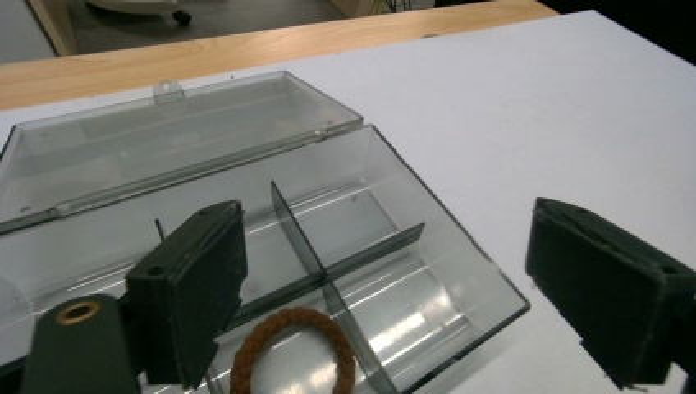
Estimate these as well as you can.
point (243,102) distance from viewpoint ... 25.6 centimetres
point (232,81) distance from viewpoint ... 27.2 centimetres
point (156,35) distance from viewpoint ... 142.0 centimetres
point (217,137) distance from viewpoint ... 22.9 centimetres
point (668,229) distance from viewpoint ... 24.2 centimetres
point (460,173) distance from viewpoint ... 25.0 centimetres
